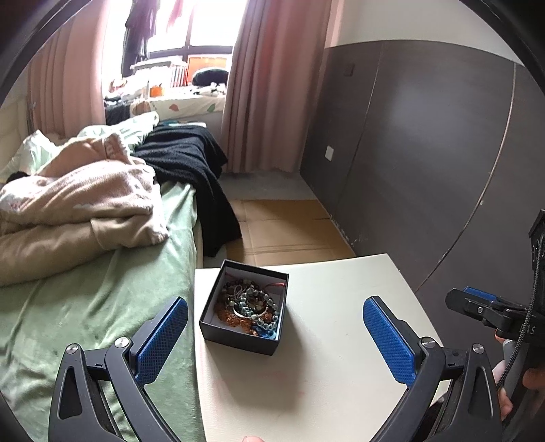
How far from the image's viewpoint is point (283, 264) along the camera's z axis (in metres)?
1.006

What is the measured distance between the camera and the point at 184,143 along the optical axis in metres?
0.844

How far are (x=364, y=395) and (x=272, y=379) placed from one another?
14.4 centimetres

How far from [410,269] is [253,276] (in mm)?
737

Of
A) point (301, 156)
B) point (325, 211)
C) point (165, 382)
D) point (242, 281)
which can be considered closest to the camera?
point (165, 382)

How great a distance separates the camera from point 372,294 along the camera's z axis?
37.5 cm

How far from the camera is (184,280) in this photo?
13.86 inches

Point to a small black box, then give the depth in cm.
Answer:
(244, 335), 23.2 cm

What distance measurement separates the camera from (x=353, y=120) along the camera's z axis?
101.5cm

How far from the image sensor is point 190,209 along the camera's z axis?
1.745 feet

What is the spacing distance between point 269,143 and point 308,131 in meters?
0.343

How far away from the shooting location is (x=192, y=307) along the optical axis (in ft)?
1.089

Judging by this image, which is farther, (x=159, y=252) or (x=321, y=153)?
(x=321, y=153)

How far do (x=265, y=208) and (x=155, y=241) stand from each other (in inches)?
39.44

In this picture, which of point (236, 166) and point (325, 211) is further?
point (236, 166)

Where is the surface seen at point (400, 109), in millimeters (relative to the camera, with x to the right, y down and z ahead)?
(562, -564, 676)

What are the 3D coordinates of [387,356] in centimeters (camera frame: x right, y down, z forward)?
(5.3, 5.6, 7.6)

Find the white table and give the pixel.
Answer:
(334,381)

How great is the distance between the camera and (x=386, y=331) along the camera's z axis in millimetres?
81
